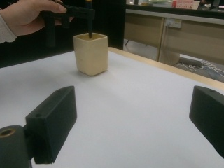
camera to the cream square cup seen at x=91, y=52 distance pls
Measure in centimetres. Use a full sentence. In this image, the depth of the cream square cup seen at x=91, y=52 is roughly 41.7 centimetres.
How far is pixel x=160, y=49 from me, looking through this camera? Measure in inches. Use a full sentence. The range from the camera to pixel x=160, y=49 is 69.4 inches.
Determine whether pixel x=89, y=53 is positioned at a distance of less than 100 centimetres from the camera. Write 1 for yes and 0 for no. 1
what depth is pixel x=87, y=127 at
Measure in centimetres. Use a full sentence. Along the camera's viewing axis, pixel x=87, y=127 is 28.4 centimetres out.
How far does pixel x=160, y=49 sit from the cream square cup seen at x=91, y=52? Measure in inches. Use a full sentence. The Euclidean distance from the cream square cup seen at x=91, y=52 to pixel x=160, y=49 measures 59.9 inches.
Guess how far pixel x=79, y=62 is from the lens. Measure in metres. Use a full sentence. The distance between the lens and pixel x=79, y=62 is 0.455 metres.
